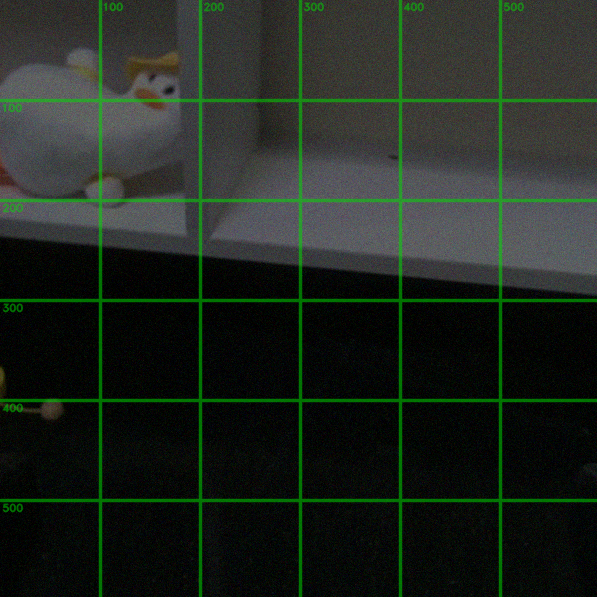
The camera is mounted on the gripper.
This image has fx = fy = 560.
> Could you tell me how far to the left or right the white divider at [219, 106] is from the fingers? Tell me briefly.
It's 0.052 meters to the left.
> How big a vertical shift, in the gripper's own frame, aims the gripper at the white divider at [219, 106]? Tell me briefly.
Go 0.021 meters up.
